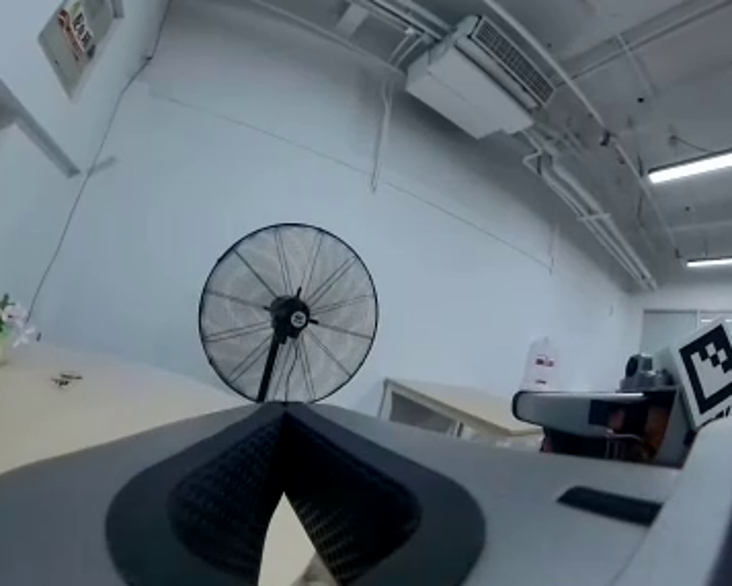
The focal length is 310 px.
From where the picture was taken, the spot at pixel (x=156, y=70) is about 137 centimetres away.
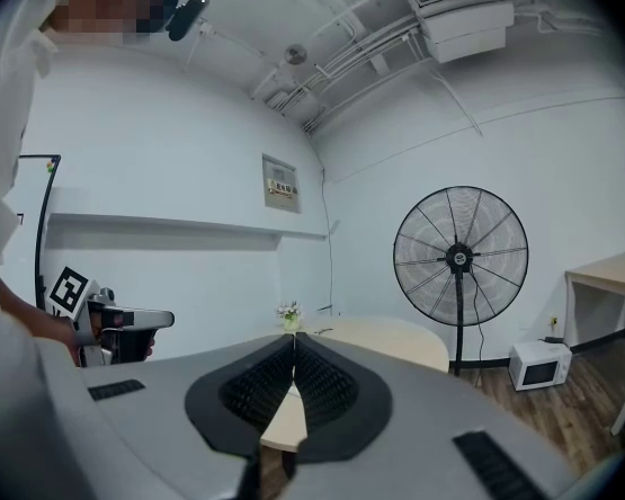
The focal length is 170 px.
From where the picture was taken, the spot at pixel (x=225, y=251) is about 125 centimetres away.
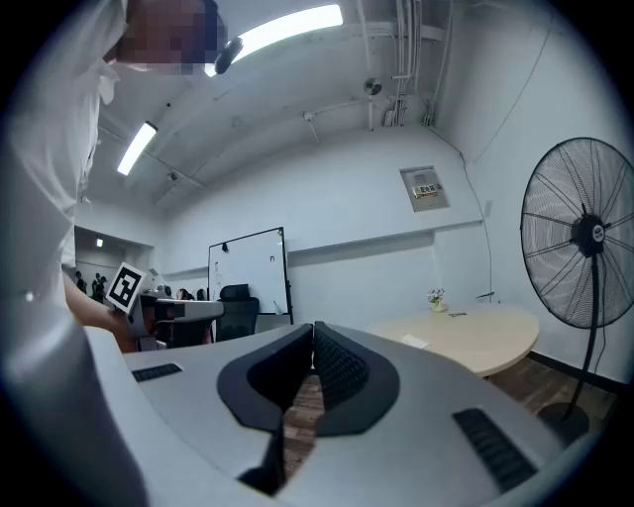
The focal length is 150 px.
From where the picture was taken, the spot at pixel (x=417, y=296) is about 142 centimetres away.
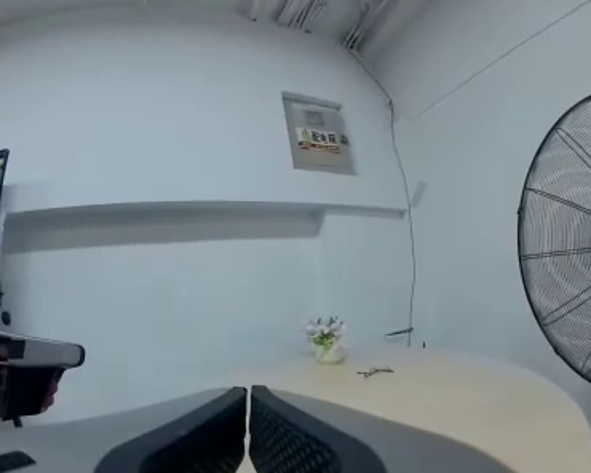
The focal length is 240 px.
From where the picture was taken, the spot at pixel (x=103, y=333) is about 88 centimetres away.
